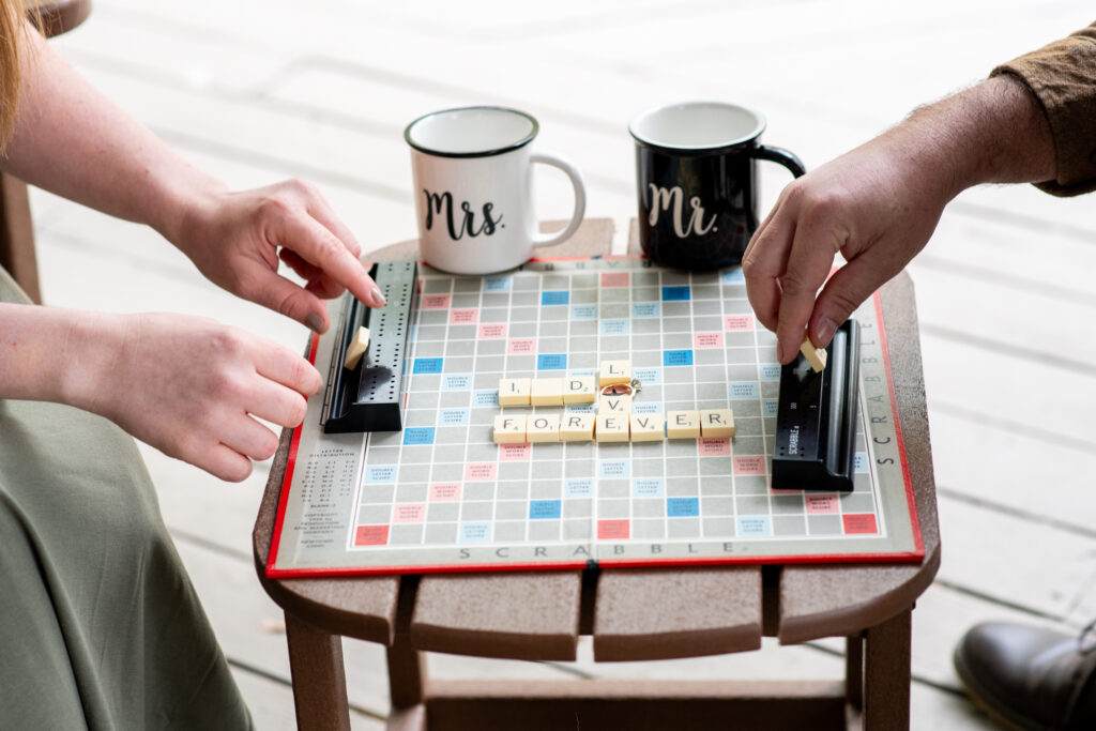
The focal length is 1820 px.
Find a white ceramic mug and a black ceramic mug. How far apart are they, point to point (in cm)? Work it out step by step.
White ceramic mug: at (481, 189), depth ≈ 111.9 cm
Black ceramic mug: at (700, 181), depth ≈ 110.2 cm
Gap in the image plane ≈ 13.4 cm
Depth gap = 111.9 - 110.2 = 1.7 cm
Straight-line distance = sqrt(gap in the image plane^2 + depth gap^2) = sqrt(13.4^2 + 1.7^2) = 13.5 cm
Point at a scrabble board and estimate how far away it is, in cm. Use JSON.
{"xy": [583, 482], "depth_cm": 96.8}
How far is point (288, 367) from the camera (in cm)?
98.1
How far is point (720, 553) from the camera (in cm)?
91.8
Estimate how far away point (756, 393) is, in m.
1.022
